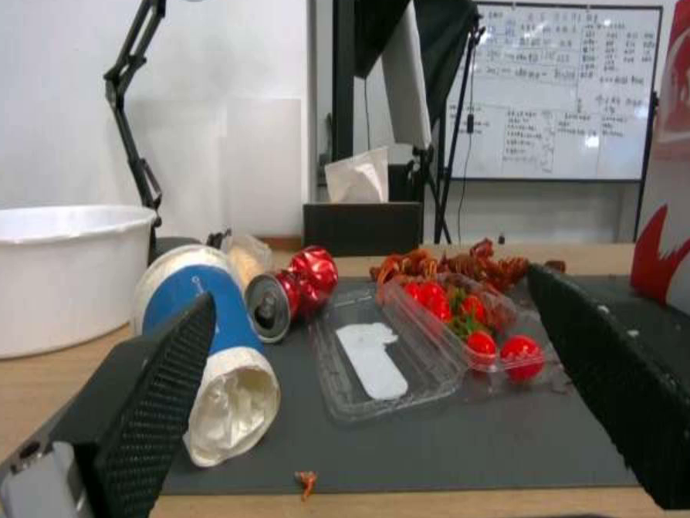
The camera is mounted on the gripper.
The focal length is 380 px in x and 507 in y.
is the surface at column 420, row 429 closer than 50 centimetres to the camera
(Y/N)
Y
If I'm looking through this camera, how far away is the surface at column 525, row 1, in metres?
2.490 metres.
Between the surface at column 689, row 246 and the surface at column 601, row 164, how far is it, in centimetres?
267.3 centimetres or so.
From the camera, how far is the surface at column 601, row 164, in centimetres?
It's roughly 267.1 centimetres from the lens.
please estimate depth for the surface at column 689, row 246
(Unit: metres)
Maybe 0.447 metres.
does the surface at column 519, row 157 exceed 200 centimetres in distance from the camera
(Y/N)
Y
